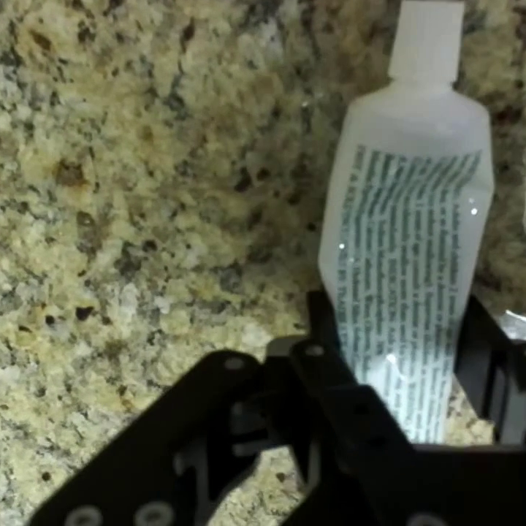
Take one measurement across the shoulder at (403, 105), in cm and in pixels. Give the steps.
True size ≈ 3.4 cm
Endpoints: (352, 103), (487, 109)
Size in pixels = sqrt((487 - 352)^2 + (109 - 103)^2) = 135 px
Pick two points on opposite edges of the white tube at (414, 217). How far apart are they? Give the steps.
True size ≈ 4.3 cm
Endpoints: (327, 201), (484, 231)
Size in pixels = sqrt((484 - 327)^2 + (231 - 201)^2) = 160 px
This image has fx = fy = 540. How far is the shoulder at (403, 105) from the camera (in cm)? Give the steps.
Distance from the camera = focal length * true size / size in pixels = 540 * 3.4 / 135 = 13.6 cm
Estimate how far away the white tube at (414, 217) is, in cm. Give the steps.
Distance from the camera = focal length * true size / size in pixels = 540 * 4.3 / 160 = 14.5 cm
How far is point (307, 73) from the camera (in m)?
0.157
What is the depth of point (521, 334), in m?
0.169
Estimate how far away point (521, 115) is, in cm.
14.9
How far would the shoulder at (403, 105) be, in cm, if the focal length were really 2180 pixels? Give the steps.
Distance from the camera = focal length * true size / size in pixels = 2180 * 3.4 / 135 = 54.9 cm
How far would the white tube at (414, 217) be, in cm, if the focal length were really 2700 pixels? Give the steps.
Distance from the camera = focal length * true size / size in pixels = 2700 * 4.3 / 160 = 72.6 cm
